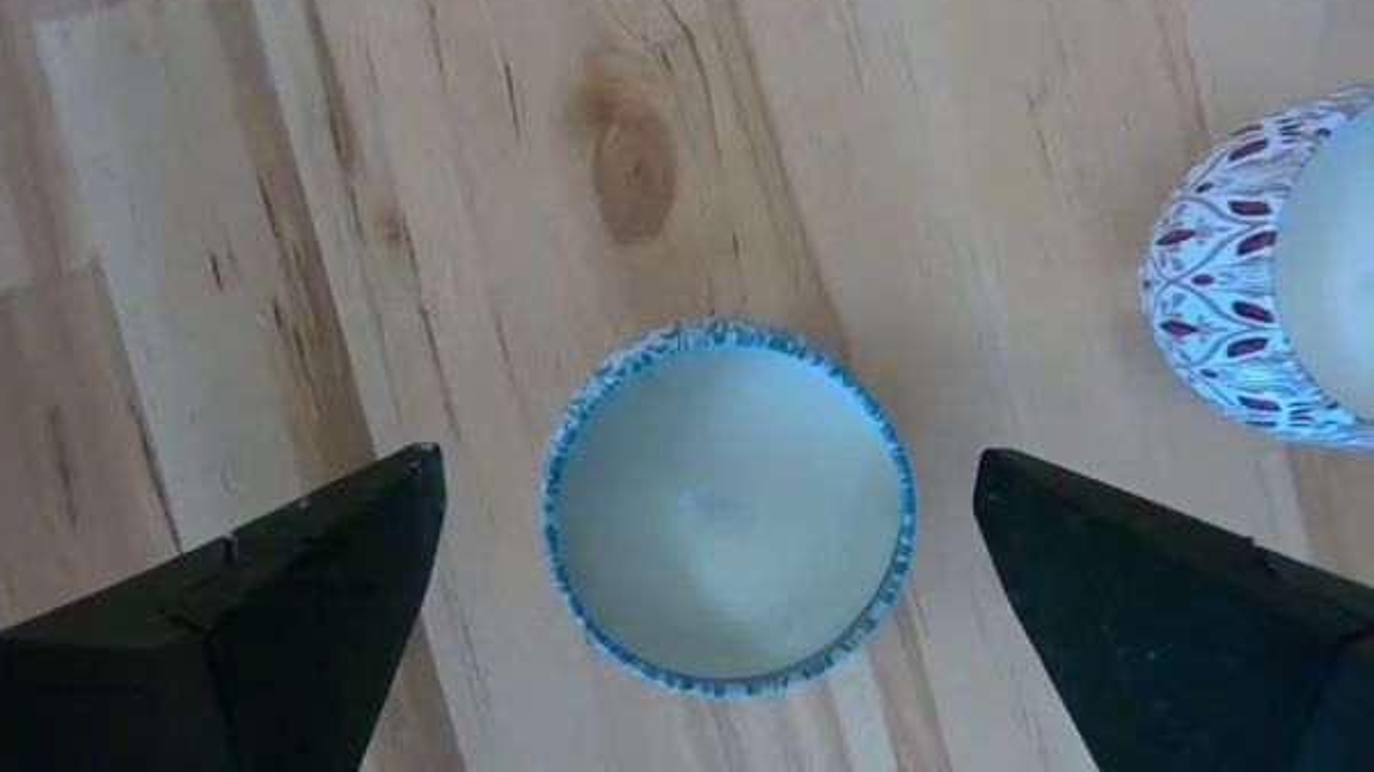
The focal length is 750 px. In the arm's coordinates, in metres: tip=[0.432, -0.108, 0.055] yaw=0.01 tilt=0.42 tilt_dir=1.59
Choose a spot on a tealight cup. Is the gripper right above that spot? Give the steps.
Tealight cup: pixel (727, 505)
Spot straight below the gripper: (707, 487)
Error right in the image ≈ 0.004 m
Error up in the image ≈ -0.003 m
Image right, in the arm's axes = (cos(yaw), sin(yaw)) = (cos(0.01), sin(0.01)) = (1.000, 0.010)
Image up, in the arm's axes = (-sin(yaw), cos(yaw)) = (-0.010, 1.000)
Move = error right * image right + error up * image up = 0.004 * (1.000, 0.010) + (-0.003) * (-0.010, 1.000) = (0.004, -0.003) m
Goal = tip + move = (0.432, -0.108) + (0.004, -0.003) = (0.436, -0.111) m
Length of the move = sqrt(0.004^2 + (-0.003)^2) = 0.005 m
Lined up (within 0.02 m)? 0.005 < 0.02, so yes
